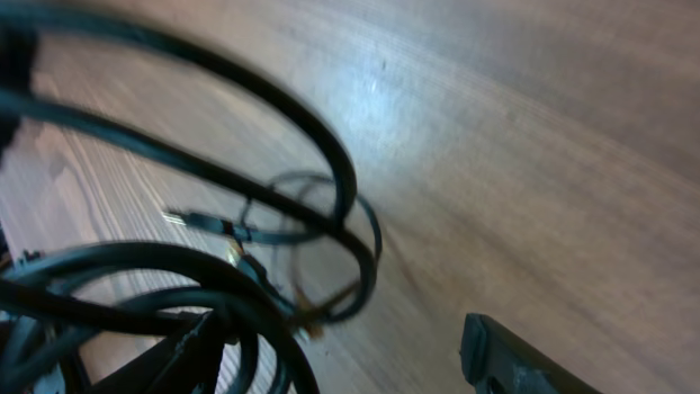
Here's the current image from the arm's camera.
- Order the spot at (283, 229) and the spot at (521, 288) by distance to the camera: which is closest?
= spot at (521, 288)
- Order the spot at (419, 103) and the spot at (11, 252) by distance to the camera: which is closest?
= spot at (419, 103)
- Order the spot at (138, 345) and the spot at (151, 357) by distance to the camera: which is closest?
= spot at (151, 357)
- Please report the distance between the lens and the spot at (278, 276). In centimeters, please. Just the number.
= 33.0
